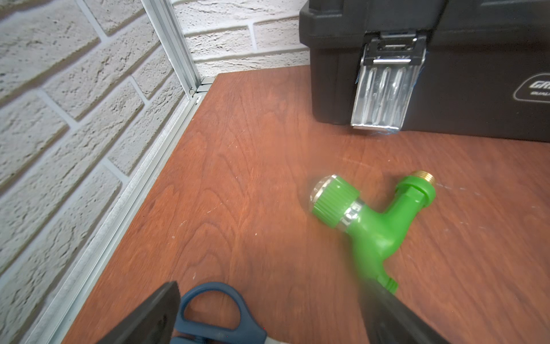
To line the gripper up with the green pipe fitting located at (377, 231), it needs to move 7.7 cm to the right.
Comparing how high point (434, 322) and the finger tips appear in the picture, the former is lower.
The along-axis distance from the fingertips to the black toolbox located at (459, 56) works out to 11.3 cm.
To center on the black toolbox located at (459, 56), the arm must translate right.
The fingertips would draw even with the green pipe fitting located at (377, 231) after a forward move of 4.5 cm.
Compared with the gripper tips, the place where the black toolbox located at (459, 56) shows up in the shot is higher.
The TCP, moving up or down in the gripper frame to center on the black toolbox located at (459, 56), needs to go 9.9 cm up.
